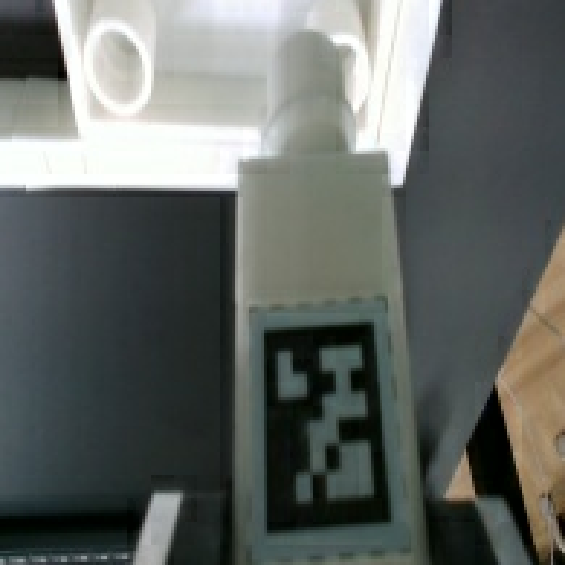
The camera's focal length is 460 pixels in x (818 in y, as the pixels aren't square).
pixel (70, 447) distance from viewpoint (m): 0.441
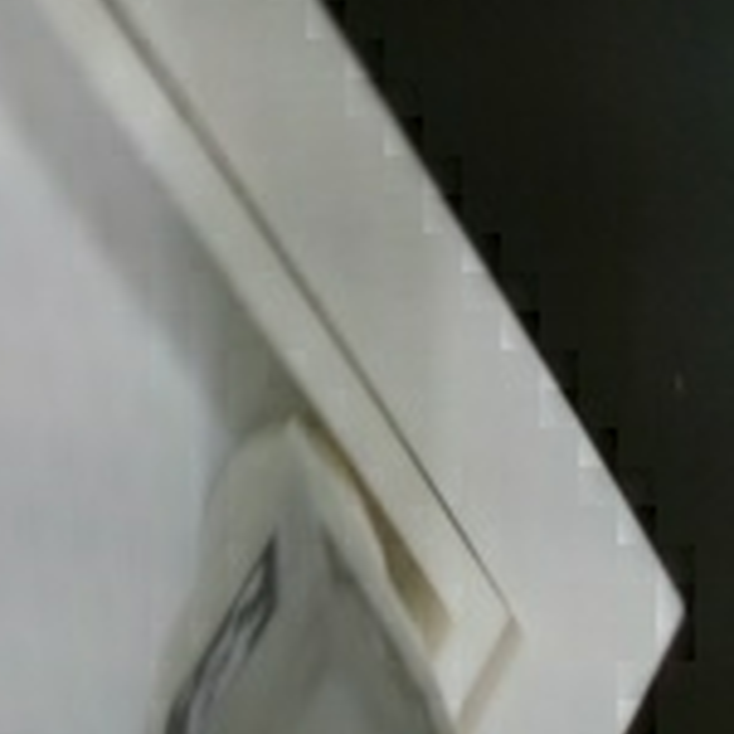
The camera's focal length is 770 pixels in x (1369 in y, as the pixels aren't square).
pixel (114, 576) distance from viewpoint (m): 0.144
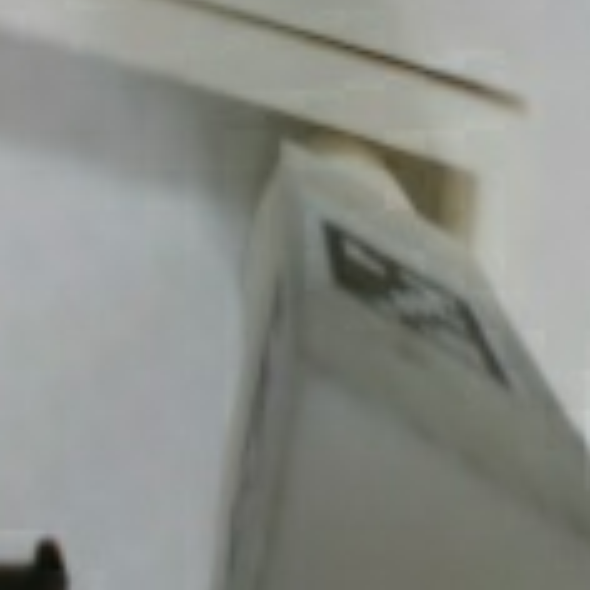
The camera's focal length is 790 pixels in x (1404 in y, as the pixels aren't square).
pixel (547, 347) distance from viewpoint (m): 0.130
